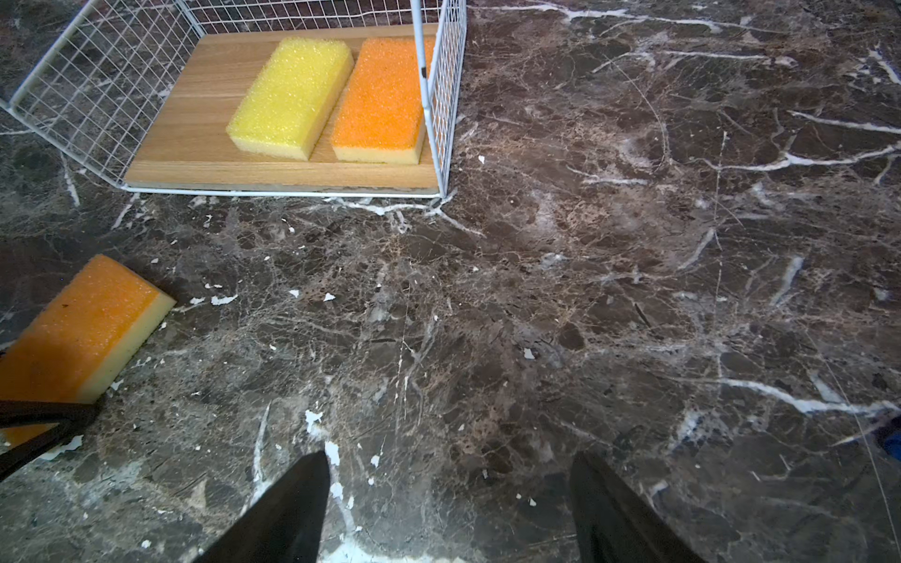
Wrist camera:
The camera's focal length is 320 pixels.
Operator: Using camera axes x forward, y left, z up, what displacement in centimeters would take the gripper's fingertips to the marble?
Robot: (12.0, -13.2, 4.4)
